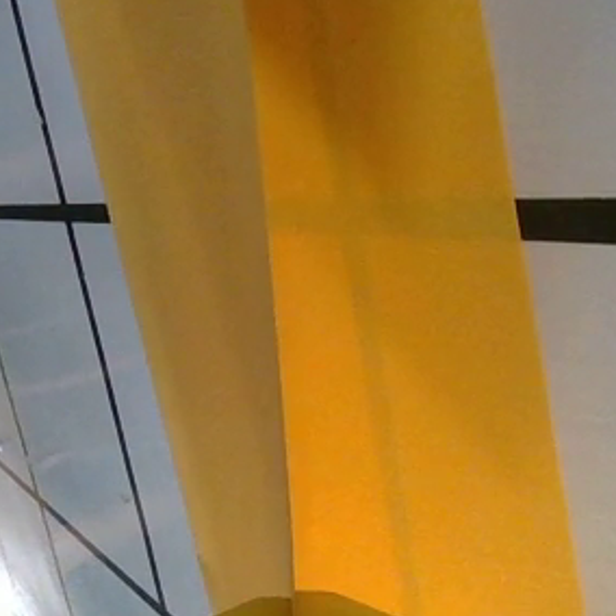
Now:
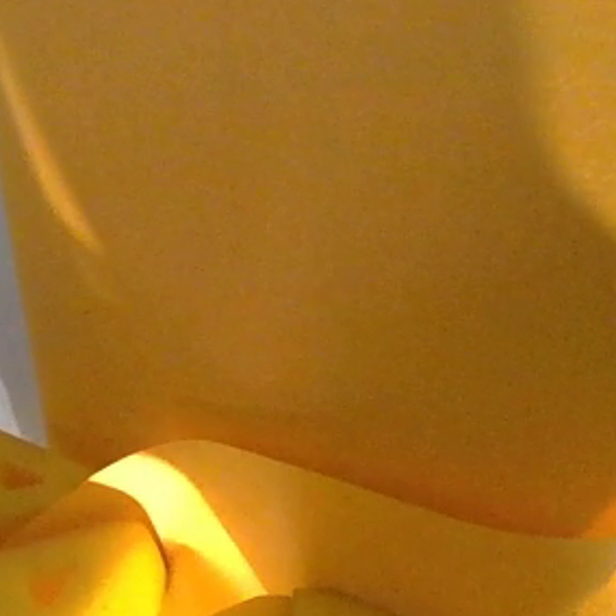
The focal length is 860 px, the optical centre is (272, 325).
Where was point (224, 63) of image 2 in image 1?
[290, 210]
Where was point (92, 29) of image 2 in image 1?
[200, 174]
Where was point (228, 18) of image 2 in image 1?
[289, 178]
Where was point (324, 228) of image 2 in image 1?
[368, 334]
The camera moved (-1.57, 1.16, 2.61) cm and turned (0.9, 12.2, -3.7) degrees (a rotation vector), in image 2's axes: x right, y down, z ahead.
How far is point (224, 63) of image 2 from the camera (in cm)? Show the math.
In image 1: (290, 210)
Lens distortion: small
Corrected for the turn = (290, 210) rotated by (-0.9, -12.2, 3.7) degrees = (112, 217)
Shift in y = 217 - 63 = 154 px
Pixels from centre = 217 - 325 = -108 px
Depth = (focal length * move down - pixels from centre * move ahead) / shift = (860 * 1.16 - (-108) * 2.61) / 154 = (997.6 - (-281.88)) / 154 = 1279.48 / 154 = 8.3 cm
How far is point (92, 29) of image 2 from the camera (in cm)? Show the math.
In image 1: (200, 174)
Lens distortion: small
Corrected for the turn = (200, 174) rotated by (-0.9, -12.2, 3.7) degrees = (20, 172)
Shift in y = 172 - 29 = 143 px
Pixels from centre = 172 - 325 = -153 px
Depth = (focal length * move down - pixels from centre * move ahead) / shift = (860 * 1.16 - (-153) * 2.61) / 143 = (997.6 - (-399.33)) / 143 = 1396.93 / 143 = 9.8 cm
